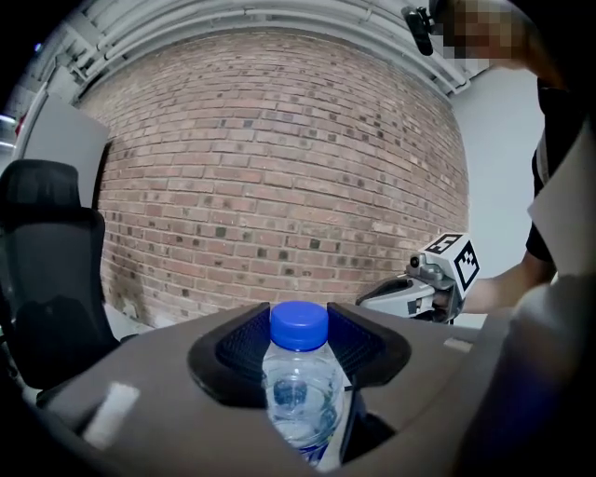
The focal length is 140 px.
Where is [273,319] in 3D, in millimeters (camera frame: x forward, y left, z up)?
(85, 15, -55)

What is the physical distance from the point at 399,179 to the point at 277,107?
666mm

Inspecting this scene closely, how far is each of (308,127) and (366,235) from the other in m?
0.54

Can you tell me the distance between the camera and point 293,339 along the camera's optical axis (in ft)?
0.25

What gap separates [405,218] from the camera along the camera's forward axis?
607 millimetres

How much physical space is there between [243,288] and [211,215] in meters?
0.32

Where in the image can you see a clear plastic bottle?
[300,392]

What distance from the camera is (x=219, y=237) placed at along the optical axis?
51.4cm

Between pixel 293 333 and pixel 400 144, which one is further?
pixel 400 144

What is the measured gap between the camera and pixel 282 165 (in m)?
0.52

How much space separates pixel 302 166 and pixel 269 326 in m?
0.56

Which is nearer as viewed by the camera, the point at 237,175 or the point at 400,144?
the point at 237,175

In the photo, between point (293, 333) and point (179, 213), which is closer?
point (293, 333)

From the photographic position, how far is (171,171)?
463 mm

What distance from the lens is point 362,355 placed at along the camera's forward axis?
0.172 ft

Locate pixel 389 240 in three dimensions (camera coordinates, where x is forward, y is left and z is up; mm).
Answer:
(605, -449, -20)

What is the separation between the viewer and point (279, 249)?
54.7cm

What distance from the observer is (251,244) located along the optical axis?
0.53 meters
